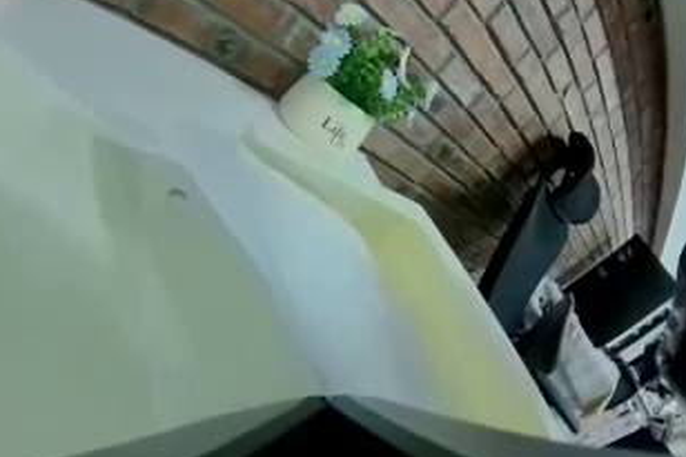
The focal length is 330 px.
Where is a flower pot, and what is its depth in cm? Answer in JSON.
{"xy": [315, 110], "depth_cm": 40.8}
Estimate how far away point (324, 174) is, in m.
0.29
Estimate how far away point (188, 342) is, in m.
0.15
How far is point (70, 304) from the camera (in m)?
0.12
